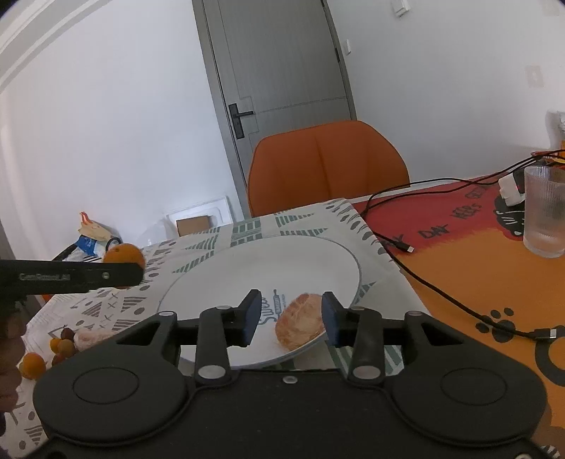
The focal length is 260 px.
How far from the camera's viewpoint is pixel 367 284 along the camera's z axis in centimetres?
26.1

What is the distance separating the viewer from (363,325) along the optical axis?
0.270 feet

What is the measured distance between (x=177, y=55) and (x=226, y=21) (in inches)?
15.58

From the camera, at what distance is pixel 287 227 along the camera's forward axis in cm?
45.8

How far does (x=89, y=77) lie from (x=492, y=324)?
237.2 cm

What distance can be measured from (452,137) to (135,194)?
75.48 inches

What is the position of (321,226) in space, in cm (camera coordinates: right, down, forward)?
(5.2, -1.2, 43.4)

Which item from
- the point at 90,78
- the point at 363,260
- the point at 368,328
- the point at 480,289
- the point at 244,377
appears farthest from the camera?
the point at 90,78

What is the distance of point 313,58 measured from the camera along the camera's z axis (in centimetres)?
145.4

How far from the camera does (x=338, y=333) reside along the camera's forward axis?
3.48 inches

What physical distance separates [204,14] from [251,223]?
5.566 feet

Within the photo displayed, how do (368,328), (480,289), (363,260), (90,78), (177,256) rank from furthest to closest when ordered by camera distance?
1. (90,78)
2. (177,256)
3. (363,260)
4. (480,289)
5. (368,328)

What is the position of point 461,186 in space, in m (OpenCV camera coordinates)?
(0.365, -0.100, 0.474)

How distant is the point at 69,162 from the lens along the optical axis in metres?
1.488

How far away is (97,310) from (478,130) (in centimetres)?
103.0

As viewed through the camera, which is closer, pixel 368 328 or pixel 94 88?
pixel 368 328

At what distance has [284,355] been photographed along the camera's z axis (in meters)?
0.158

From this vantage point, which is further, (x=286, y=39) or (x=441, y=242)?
(x=286, y=39)

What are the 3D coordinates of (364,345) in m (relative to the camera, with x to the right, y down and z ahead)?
(0.022, 0.032, 0.070)

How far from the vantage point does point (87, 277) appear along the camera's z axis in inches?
4.97

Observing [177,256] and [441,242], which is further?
[177,256]

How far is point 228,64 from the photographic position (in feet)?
4.656

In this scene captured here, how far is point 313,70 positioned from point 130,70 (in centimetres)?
128.6
